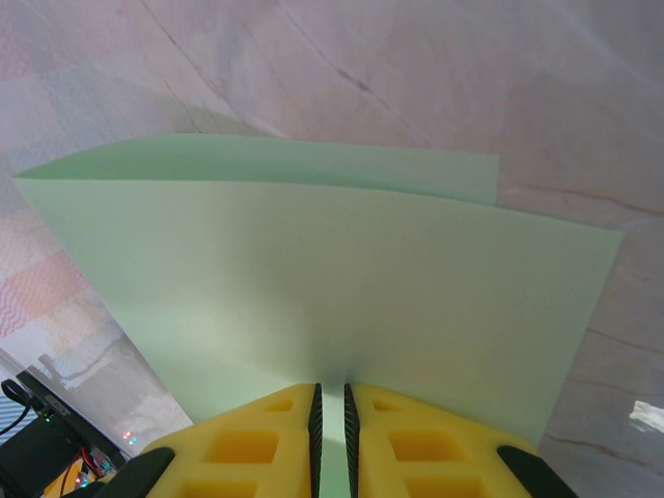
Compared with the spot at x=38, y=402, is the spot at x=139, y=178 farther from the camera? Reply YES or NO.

NO.

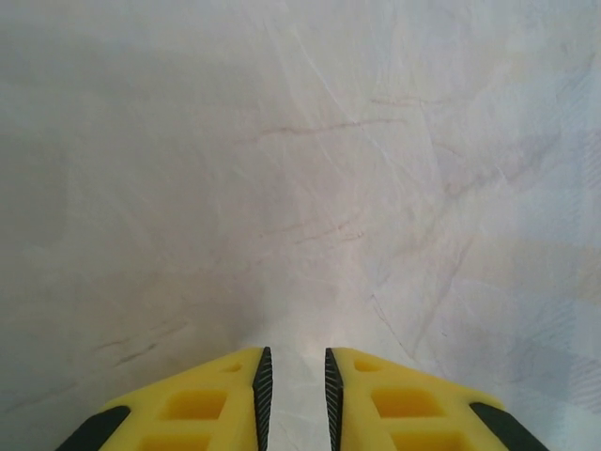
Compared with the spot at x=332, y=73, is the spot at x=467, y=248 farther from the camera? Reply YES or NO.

YES.

